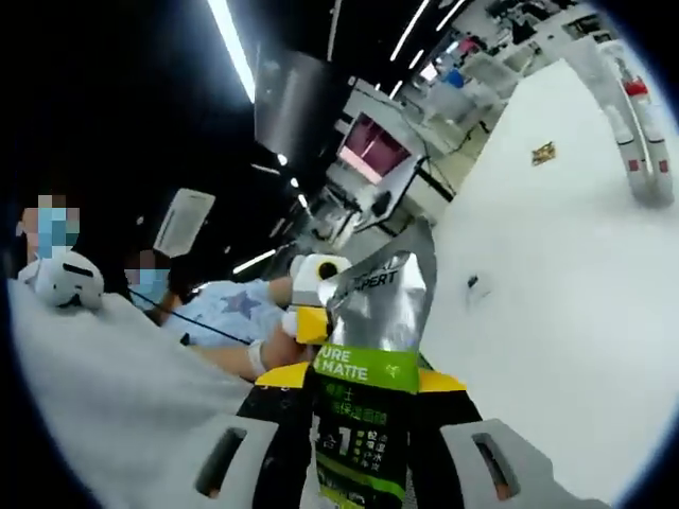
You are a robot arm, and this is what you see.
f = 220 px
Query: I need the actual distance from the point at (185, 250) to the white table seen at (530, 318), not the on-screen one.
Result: 345.0 cm.
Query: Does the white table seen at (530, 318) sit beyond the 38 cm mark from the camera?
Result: No.
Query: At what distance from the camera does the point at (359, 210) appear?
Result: 158.6 cm.
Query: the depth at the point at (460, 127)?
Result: 191.3 cm.
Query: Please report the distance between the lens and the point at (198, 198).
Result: 214.0 cm.
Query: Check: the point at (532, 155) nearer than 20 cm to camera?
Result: No.
